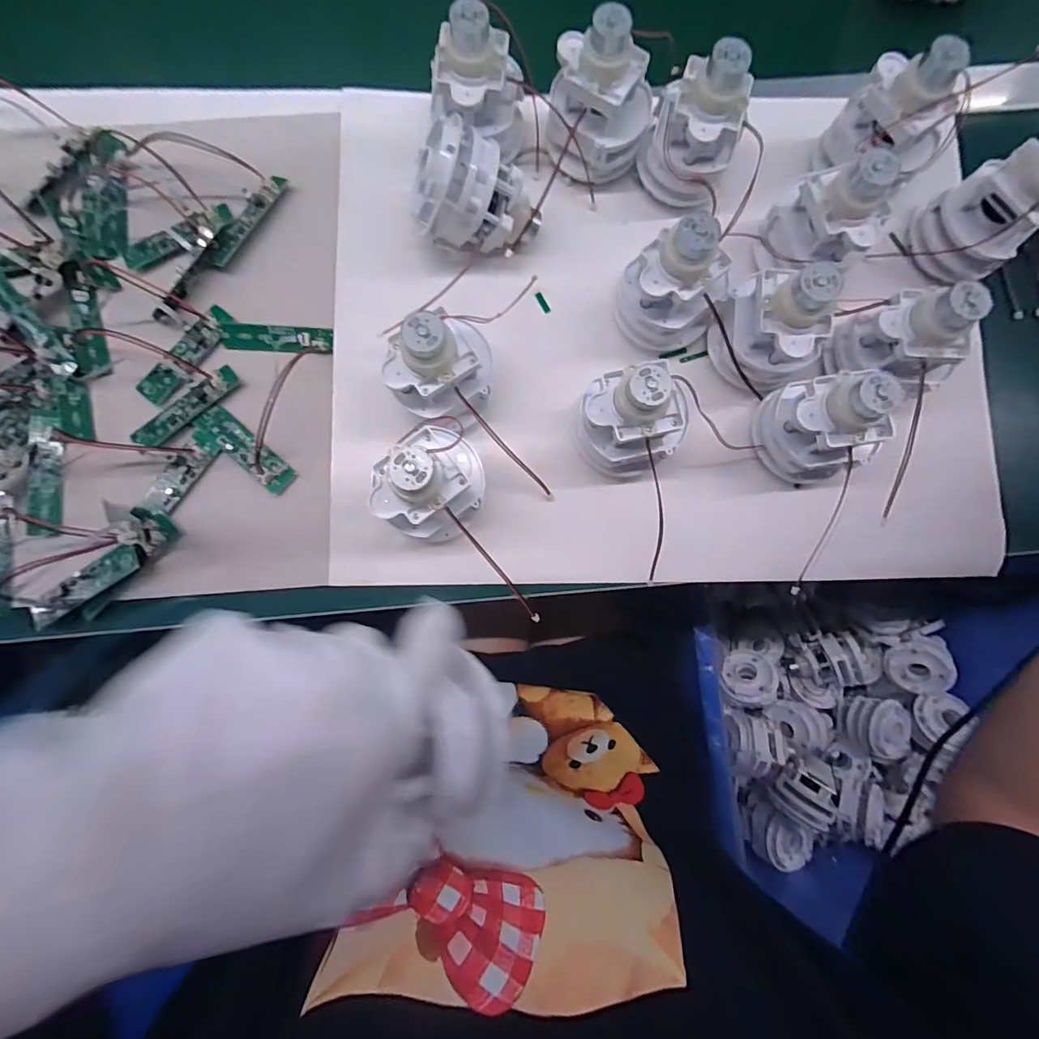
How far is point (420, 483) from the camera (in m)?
0.261
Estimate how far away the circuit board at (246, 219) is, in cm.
33.9
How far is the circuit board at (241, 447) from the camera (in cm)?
32.6
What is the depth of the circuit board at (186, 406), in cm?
32.6
